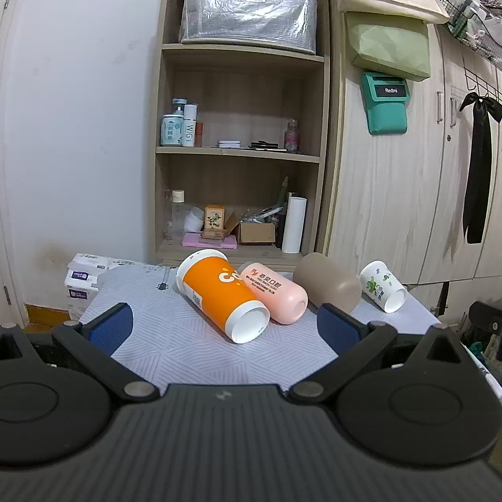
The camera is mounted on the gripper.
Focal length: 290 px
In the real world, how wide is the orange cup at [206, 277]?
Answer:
approximately 6.7 cm
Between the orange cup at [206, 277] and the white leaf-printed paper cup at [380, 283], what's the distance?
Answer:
approximately 29.6 cm
